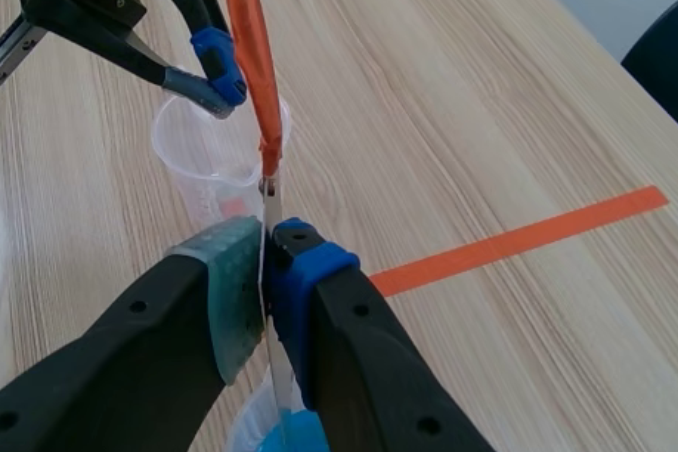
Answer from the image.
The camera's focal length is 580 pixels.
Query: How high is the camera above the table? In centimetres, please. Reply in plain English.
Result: The camera is at 37.3cm.
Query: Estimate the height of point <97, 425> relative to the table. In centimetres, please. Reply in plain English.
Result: Its height is 30.0cm.
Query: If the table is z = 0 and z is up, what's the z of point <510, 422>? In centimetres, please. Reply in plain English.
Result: It's 0.0cm up.
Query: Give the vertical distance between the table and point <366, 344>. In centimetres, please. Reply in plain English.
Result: It's 29.7cm up.
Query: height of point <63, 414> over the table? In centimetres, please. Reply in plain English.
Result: It's 30.7cm up.
